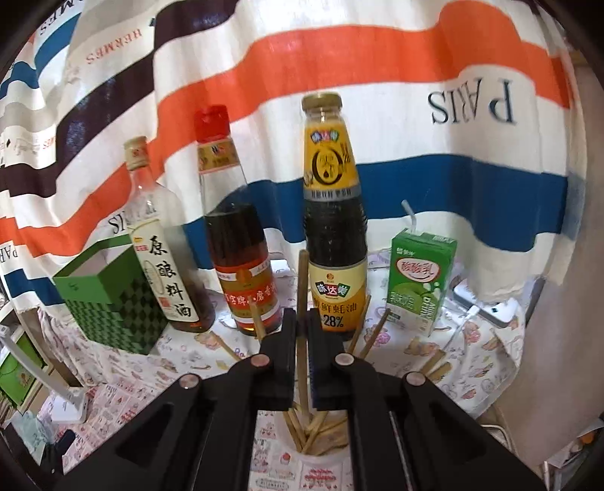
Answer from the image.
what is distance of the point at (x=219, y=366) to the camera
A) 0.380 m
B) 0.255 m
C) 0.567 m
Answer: B) 0.255 m
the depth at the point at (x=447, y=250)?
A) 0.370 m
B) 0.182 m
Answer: B) 0.182 m
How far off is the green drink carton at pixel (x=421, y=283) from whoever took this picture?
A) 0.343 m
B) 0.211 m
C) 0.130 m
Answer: B) 0.211 m
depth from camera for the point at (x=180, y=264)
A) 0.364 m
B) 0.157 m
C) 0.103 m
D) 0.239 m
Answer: D) 0.239 m
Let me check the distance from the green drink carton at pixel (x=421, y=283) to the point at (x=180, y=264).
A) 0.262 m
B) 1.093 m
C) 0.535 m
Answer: A) 0.262 m
